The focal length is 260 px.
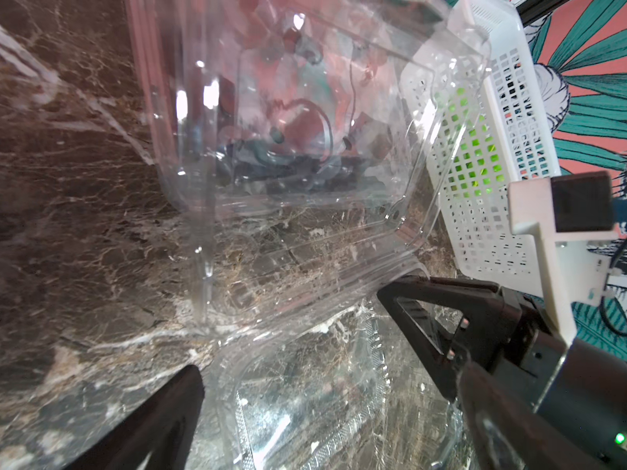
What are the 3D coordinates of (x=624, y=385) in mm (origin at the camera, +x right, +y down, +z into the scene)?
(147, 67, 118)

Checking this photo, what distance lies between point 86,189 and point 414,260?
0.961 feet

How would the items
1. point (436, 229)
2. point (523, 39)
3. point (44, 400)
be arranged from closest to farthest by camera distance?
point (44, 400)
point (436, 229)
point (523, 39)

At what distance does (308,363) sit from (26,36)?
237 millimetres

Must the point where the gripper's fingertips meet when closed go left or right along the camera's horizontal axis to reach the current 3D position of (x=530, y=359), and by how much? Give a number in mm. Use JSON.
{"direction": "right", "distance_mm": 102}

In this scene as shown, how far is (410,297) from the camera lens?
7.09 inches

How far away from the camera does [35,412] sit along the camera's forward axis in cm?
12.2

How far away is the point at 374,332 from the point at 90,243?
8.69 inches

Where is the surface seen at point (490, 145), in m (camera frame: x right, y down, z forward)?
(0.181, -0.086, 0.257)

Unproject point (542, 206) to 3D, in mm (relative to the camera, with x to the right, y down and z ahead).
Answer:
(125, -14, 136)

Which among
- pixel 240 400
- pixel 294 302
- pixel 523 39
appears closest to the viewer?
pixel 240 400

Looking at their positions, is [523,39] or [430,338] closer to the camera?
[430,338]

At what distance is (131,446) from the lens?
68mm

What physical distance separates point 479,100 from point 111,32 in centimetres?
29.6

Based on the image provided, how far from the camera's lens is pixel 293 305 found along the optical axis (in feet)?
0.66

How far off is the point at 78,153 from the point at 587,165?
667 mm

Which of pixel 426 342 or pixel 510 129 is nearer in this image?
pixel 426 342

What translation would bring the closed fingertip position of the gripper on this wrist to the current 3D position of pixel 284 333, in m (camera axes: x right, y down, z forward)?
(-0.026, 0.019, 0.099)

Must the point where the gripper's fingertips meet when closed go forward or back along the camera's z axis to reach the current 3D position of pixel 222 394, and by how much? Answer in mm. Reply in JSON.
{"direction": "forward", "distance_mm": 70}

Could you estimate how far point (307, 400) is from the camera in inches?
7.85

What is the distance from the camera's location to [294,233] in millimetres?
211

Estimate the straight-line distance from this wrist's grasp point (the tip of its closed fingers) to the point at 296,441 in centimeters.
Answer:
13.1

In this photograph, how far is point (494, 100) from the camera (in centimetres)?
23.7

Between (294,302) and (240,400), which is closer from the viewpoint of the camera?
(240,400)

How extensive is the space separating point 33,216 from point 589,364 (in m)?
0.27

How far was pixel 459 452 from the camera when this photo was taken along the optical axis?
0.31 meters

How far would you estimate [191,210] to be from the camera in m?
0.17
